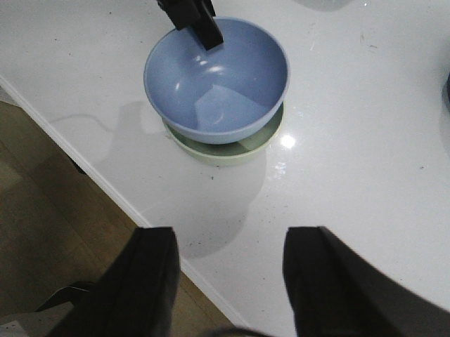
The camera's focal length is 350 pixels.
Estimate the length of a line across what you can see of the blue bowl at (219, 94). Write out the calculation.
Physical size ~ 13.4 cm
Edges: (151, 101), (287, 61)
Size in the image = sqrt((287 - 151)**2 + (101 - 61)**2) = 142 px
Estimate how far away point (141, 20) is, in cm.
50.8
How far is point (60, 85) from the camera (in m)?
0.45
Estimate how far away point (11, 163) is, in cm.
119.2
